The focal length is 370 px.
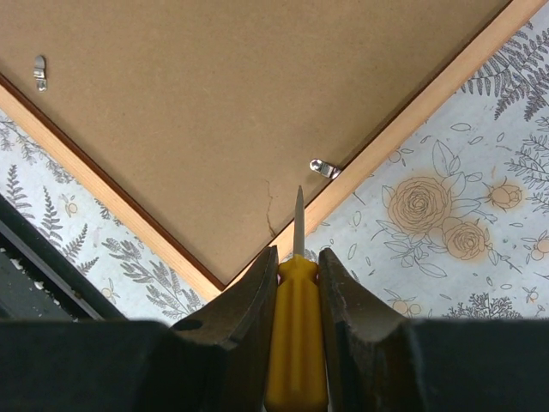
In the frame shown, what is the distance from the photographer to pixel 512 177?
0.233 m

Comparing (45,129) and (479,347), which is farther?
(45,129)

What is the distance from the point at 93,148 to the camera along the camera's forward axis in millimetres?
277

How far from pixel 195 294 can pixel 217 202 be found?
0.081 meters

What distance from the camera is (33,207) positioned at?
1.009 ft

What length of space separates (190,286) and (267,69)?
0.161 m

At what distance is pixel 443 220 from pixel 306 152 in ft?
0.344

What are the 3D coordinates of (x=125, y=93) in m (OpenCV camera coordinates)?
(-0.102, -0.077, 0.264)

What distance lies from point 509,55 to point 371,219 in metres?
0.135

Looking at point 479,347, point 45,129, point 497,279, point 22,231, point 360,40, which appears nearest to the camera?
point 479,347

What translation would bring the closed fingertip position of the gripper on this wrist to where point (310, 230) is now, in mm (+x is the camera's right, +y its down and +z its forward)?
(15, -3, 101)

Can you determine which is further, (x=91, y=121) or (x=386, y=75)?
(x=91, y=121)

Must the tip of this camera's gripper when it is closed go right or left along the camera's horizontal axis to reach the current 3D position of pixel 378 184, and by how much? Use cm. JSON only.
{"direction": "right", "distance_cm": 6.2}

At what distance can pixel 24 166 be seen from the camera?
0.301 meters

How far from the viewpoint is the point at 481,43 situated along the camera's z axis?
20.6cm

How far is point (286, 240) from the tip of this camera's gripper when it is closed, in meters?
0.111

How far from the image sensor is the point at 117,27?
0.256m

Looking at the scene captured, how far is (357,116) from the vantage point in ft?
0.779

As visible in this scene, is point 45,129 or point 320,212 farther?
point 45,129

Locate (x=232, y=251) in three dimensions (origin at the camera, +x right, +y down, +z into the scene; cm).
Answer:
(-3.0, 3.3, 27.3)

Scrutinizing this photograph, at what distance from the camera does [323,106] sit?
240 millimetres

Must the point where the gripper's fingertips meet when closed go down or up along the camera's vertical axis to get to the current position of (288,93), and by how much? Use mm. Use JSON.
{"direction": "up", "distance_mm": 93}

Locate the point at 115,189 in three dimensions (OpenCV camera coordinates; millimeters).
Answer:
(-114, -12, 274)

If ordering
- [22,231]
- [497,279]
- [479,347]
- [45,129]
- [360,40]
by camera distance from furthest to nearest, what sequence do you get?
[22,231], [45,129], [497,279], [360,40], [479,347]

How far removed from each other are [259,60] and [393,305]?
0.642 feet

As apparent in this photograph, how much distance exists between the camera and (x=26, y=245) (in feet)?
1.048

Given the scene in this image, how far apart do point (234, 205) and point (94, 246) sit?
12.6cm
